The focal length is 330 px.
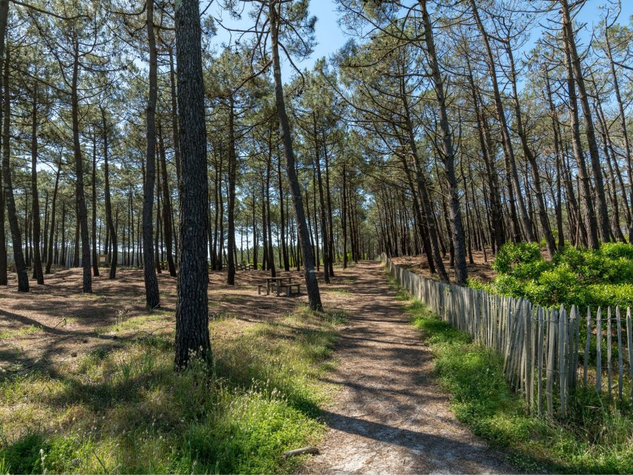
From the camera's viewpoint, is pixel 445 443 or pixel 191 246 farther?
pixel 191 246

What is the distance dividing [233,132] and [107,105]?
25.7ft

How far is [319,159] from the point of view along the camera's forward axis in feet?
65.9

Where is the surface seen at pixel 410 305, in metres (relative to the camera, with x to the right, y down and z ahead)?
(3.47, 2.49, 12.05)

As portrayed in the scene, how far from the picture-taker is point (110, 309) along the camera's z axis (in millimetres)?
10117

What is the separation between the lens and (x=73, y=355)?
568cm

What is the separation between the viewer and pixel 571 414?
3.61 m

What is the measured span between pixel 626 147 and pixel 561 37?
1121 centimetres

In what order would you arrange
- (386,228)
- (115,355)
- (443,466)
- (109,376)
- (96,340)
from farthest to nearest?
(386,228) > (96,340) > (115,355) > (109,376) > (443,466)

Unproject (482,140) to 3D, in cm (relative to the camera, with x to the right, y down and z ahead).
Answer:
(740, -434, 1458)

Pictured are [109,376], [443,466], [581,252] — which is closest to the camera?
[443,466]

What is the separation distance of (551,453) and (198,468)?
327 cm

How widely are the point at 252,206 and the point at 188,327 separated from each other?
31852 mm

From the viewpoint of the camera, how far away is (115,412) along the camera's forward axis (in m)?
3.67

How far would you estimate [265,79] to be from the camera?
598 inches

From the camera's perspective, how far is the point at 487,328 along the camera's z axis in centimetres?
592

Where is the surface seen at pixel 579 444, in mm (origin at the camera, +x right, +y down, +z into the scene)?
(2567, 2018, 3179)

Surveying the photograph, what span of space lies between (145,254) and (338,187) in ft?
72.6

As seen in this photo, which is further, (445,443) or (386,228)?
(386,228)

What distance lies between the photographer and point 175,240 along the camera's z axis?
33.8 m

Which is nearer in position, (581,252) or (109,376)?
(109,376)

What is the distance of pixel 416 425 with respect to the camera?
3866 mm

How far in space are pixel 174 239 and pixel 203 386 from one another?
117 ft
